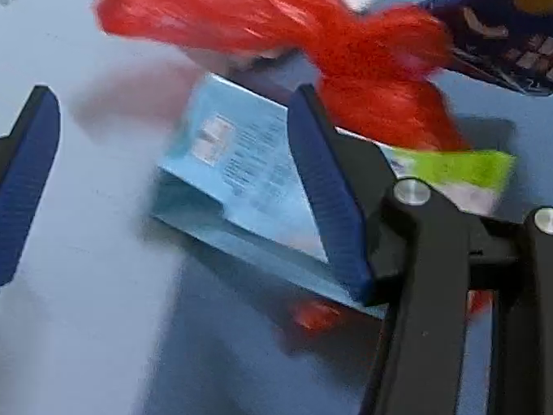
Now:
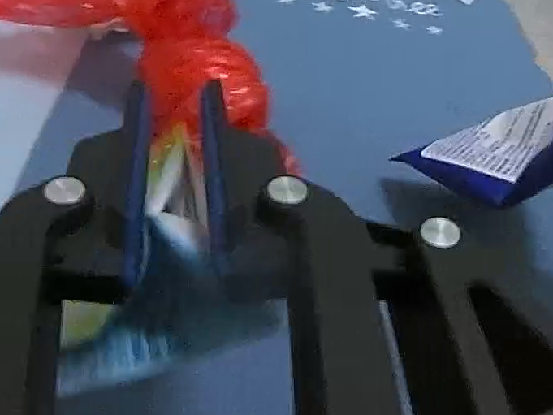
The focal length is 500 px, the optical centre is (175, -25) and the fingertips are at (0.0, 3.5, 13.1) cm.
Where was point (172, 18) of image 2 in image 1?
[378, 49]
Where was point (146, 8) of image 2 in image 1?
[336, 33]
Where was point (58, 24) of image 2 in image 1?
[217, 47]
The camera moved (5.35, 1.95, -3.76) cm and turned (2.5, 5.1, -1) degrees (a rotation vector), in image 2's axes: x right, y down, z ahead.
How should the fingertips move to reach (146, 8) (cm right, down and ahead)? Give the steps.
In image 1: (336, 33)
Lens distortion: small
Without the rotation = (336, 33) rotated by (-2.5, -5.1, 1) degrees = (288, 56)
Disparity in x = 288 − 146 = 142 px
Pixels from centre = 288 − 175 = 113 px
Depth = (focal length × move right − pixels from centre × move ahead) / disparity = (500 × 5.35 − 113 × (-3.76)) / 142 = (2675 − (-424.88)) / 142 = 3099.88 / 142 = 21.8 cm
Right of the camera = (x − centre x) × depth / focal length = (146 − 175) × 21.8 / 500 = -1.3 cm
Down from the camera = (y − centre y) × depth / focal length = (8 − (-25)) × 21.8 / 500 = 1.4 cm
From the fingertips = (right, down, depth) − fingertips = (-1.3, 1.4, 21.8) − (0.0, 3.5, 13.1) = (-1.3, -2.1, 8.7) cm
If I closed now, would that point be between the fingertips? no
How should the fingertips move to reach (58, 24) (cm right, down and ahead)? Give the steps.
In image 1: (217, 47)
Lens distortion: small
Without the rotation = (217, 47) rotated by (-2.5, -5.1, 1) degrees = (171, 69)
Disparity in x = 171 − 58 = 113 px
Pixels from centre = 171 − 175 = -4 px
Depth = (focal length × move right − pixels from centre × move ahead) / disparity = (500 × 5.35 − (-4) × (-3.76)) / 113 = (2675 − 15.04) / 113 = 2659.96 / 113 = 23.5 cm
Right of the camera = (x − centre x) × depth / focal length = (58 − 175) × 23.5 / 500 = -5.5 cm
Down from the camera = (y − centre y) × depth / focal length = (24 − (-25)) × 23.5 / 500 = 2.3 cm
From the fingertips = (right, down, depth) − fingertips = (-5.5, 2.3, 23.5) − (0.0, 3.5, 13.1) = (-5.5, -1.2, 10.4) cm
If I closed now, would that point be between the fingertips? no
